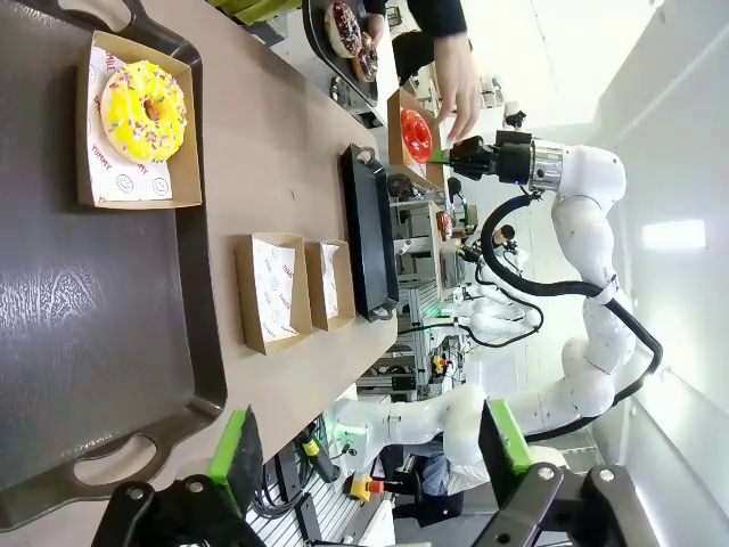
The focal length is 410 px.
Question: Between the point at (609, 57) and the point at (671, 506), which is further from where the shot was taken?
Answer: The point at (609, 57) is more distant.

Question: Between the point at (409, 243) and the point at (499, 50), which is further from where the shot was taken?
Answer: The point at (499, 50) is more distant.

Question: Between the point at (418, 378) and the point at (157, 362), which is further from where the shot was taken?
Answer: The point at (418, 378) is more distant.

Question: Guess how far the point at (620, 131) is from the lens.
Answer: I'd say 3.20 m.

